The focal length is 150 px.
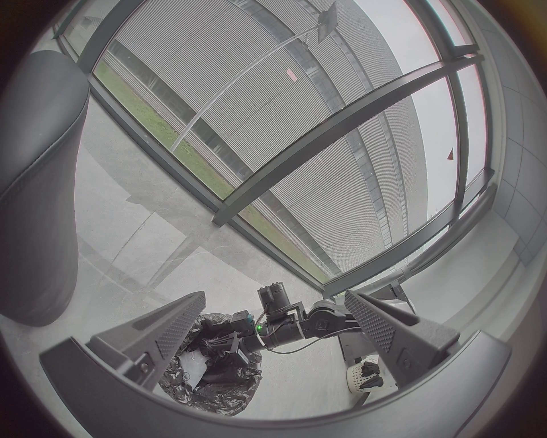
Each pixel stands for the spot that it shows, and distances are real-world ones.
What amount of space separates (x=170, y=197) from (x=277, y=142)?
608 mm

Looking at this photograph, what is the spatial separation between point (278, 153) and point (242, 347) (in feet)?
2.60

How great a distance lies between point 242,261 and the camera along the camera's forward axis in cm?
83.3

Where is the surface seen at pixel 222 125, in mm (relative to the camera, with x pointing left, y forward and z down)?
(259, 642, -471)

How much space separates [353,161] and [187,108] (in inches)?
37.26

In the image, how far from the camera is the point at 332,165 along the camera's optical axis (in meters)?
0.78

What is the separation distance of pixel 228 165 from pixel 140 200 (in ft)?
1.57

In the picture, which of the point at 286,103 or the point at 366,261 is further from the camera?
the point at 366,261

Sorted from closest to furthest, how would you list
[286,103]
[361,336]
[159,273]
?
1. [159,273]
2. [286,103]
3. [361,336]

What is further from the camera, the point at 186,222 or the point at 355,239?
the point at 355,239

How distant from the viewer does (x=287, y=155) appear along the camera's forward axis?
0.66m

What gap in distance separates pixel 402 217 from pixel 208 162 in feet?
5.25

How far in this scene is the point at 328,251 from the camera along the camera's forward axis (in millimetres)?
1235

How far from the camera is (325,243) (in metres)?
1.16

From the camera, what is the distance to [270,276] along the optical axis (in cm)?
96.9

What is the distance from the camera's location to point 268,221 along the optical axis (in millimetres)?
989

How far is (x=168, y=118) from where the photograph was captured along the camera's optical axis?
0.57 meters

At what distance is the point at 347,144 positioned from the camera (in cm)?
70.7

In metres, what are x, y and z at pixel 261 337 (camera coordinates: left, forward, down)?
(0.023, 0.229, 0.218)

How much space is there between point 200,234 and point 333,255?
1.12 metres

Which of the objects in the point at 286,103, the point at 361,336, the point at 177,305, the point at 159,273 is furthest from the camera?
the point at 361,336

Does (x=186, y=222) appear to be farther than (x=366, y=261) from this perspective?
No

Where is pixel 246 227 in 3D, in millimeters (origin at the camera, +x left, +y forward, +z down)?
(186, 968, 53)
